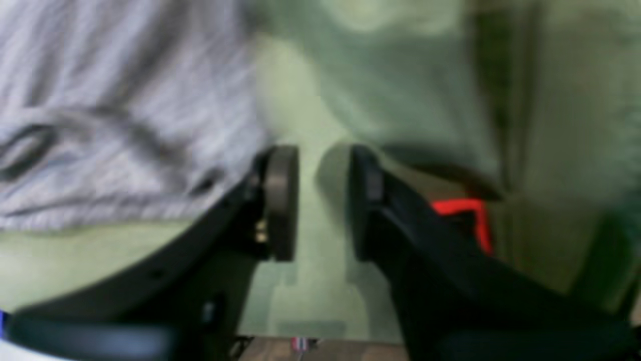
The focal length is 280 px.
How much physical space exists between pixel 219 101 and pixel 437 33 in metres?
0.102

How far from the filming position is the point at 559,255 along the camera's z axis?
0.372 feet

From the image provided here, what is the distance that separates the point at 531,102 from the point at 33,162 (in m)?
0.250

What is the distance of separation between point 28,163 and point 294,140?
150 mm

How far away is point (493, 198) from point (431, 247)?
6.5 cm

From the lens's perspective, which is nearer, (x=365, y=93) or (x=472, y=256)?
(x=472, y=256)

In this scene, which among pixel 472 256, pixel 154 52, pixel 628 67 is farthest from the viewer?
pixel 154 52

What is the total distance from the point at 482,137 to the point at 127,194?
0.169 meters

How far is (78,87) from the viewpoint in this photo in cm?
14.6

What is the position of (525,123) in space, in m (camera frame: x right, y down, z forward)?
(0.085, -0.024, 0.114)

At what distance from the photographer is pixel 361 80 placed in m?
0.128

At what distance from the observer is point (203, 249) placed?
0.208 feet

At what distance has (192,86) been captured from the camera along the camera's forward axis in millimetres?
135

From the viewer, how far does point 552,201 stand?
115 millimetres

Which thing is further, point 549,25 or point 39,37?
point 39,37

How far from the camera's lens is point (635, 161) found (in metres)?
0.105

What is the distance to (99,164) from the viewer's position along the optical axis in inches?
5.52

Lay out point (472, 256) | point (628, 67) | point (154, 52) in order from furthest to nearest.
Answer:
point (154, 52) → point (628, 67) → point (472, 256)

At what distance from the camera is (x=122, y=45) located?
0.143 m

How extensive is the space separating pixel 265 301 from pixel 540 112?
15.5 centimetres

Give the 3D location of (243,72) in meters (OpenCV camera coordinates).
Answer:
(-0.037, -0.051, 0.129)

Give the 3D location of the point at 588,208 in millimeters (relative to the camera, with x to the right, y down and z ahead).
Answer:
(110, 11, 112)

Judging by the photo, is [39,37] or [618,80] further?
[39,37]
